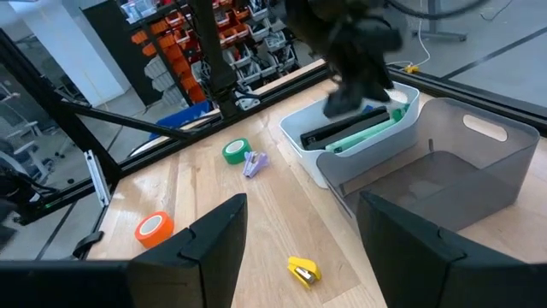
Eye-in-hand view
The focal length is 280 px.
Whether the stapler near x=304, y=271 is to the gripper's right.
yes

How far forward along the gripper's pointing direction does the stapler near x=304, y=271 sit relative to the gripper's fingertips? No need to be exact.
roughly 15 centimeters

